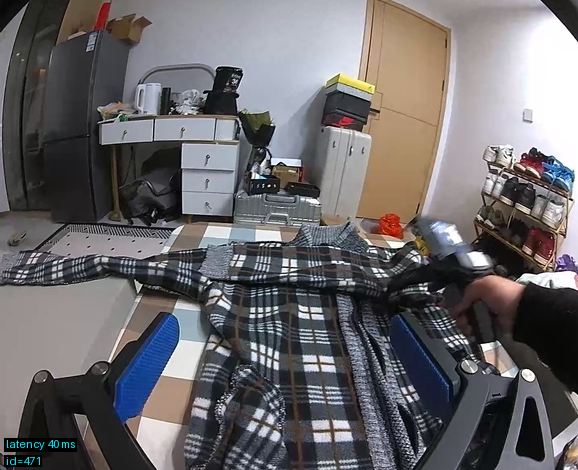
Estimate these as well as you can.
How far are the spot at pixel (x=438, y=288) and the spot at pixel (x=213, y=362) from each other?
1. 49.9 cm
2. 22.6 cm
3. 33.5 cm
3.
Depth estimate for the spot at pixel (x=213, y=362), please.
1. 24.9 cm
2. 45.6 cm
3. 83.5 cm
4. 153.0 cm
1.
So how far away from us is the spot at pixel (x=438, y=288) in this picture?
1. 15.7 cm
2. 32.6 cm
2.
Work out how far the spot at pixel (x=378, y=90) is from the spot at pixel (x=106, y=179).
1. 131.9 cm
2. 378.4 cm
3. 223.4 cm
3.
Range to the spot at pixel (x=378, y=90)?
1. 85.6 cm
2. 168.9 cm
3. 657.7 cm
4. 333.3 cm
2.
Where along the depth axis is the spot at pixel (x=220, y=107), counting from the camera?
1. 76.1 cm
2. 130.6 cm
2.
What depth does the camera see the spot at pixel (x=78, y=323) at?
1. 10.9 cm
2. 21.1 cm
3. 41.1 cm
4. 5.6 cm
2.
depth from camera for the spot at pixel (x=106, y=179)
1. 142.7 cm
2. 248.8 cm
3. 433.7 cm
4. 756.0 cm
1.
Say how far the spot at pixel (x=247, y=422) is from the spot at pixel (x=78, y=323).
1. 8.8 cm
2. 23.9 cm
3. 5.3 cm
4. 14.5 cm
2.
